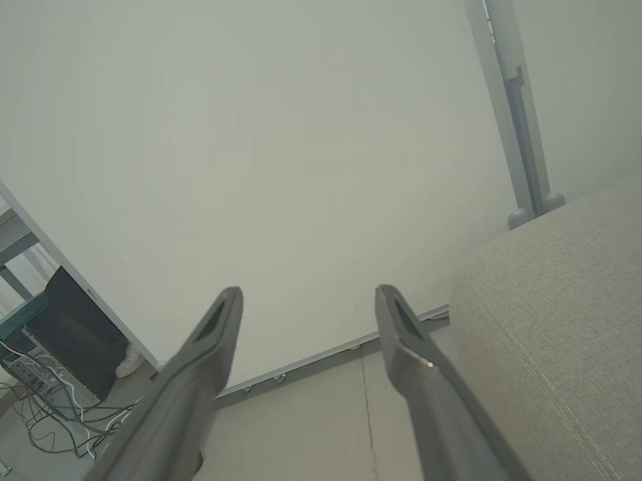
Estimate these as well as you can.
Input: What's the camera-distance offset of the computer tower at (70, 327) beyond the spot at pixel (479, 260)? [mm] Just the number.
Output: 918
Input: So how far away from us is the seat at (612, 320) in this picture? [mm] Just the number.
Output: 262
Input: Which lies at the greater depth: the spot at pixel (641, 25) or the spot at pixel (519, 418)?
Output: spot at pixel (641, 25)
